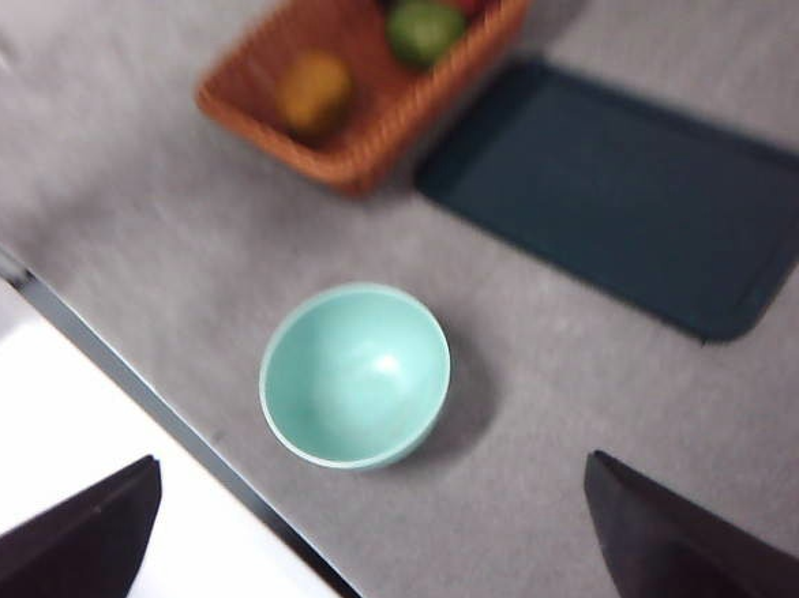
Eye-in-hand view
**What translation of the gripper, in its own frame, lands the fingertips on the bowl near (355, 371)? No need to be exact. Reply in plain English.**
The TCP reaches the bowl near (355, 371) after a tool-frame translation of 13 millimetres left, 113 millimetres down and 285 millimetres forward.

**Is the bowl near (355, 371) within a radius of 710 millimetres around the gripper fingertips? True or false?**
true

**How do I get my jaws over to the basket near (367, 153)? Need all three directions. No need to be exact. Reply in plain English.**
About 5 millimetres left, 27 millimetres up and 359 millimetres forward.

